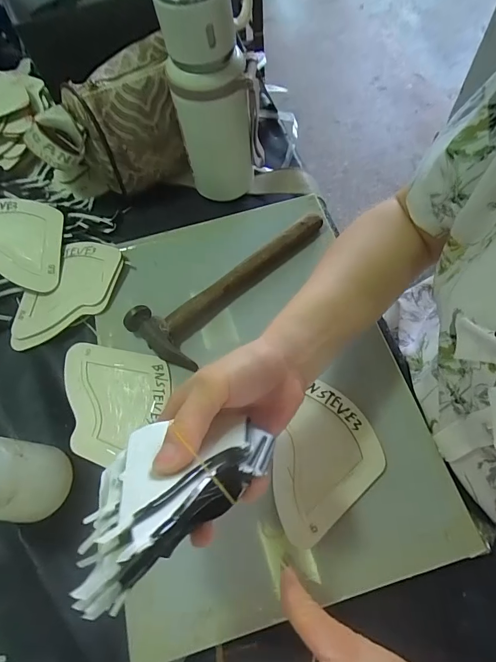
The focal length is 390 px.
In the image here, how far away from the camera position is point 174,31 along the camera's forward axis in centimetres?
36.2

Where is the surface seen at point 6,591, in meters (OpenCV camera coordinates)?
(-0.210, 0.227, 0.354)

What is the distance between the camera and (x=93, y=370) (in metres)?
0.403

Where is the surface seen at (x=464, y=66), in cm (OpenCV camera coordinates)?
(127.3, -154.6, 219.3)

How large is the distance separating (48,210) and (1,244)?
0.066 m

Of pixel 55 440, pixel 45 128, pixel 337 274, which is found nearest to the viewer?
pixel 337 274

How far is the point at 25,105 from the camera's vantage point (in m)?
0.541

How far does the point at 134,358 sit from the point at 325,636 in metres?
0.281

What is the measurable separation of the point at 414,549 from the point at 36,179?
1.984 feet

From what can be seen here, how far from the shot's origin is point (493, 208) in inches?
9.78

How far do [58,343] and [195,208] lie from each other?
24.1 cm

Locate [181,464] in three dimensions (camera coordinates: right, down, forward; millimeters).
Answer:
(-35, 71, 212)

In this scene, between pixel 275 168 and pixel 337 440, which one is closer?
pixel 337 440

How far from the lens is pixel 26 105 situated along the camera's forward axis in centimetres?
54.1

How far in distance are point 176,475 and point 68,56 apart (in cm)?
68.3

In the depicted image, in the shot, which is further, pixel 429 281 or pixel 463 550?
pixel 429 281

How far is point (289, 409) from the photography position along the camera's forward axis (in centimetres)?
26.4

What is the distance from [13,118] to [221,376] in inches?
21.74

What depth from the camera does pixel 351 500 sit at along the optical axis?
33.3cm

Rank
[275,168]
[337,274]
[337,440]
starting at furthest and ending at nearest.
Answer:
1. [275,168]
2. [337,440]
3. [337,274]

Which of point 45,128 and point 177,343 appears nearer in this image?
point 177,343

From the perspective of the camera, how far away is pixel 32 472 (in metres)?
0.316

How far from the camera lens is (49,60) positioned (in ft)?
2.045
